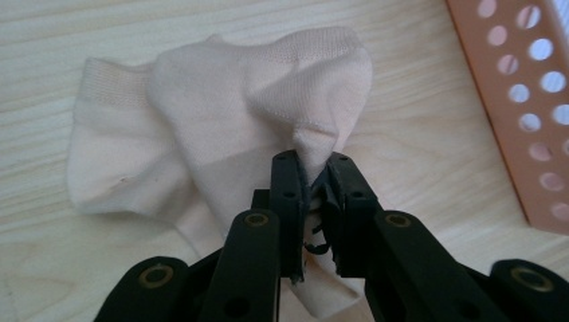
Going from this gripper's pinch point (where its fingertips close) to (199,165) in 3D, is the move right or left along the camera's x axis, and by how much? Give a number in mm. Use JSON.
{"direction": "left", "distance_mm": 40}

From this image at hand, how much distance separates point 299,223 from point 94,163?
0.280 feet

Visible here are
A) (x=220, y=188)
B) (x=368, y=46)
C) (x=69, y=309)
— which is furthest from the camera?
(x=368, y=46)

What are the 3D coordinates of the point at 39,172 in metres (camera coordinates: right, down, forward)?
(-0.107, 0.005, 0.126)

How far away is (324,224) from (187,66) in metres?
0.077

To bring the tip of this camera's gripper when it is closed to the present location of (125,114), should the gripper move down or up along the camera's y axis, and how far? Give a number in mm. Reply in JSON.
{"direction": "up", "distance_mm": 26}

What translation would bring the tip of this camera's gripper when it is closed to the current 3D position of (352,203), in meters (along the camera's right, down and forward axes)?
(0.008, 0.004, -0.037)

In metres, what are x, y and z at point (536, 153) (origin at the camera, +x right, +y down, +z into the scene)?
(0.123, -0.004, 0.141)

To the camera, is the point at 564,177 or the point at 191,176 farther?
the point at 564,177

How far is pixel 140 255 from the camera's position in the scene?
0.129 meters

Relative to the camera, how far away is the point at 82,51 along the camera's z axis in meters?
0.133

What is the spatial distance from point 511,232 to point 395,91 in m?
0.101

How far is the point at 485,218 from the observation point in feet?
0.516

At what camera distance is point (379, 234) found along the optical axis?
69 mm

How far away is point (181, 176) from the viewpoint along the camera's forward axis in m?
0.110

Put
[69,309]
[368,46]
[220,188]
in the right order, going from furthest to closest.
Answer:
1. [368,46]
2. [69,309]
3. [220,188]

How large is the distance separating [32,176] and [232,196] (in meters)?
0.095

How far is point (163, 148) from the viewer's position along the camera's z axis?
118 millimetres

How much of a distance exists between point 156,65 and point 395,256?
107 mm

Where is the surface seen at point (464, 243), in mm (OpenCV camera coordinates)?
(96, 44, 154)

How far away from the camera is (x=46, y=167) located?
12.7 centimetres

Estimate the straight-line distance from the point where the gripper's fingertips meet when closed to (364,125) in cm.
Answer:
5.6

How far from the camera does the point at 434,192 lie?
0.505 ft

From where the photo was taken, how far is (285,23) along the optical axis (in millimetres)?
150

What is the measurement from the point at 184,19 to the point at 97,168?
0.269 ft

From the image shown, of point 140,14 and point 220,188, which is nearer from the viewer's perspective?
point 220,188
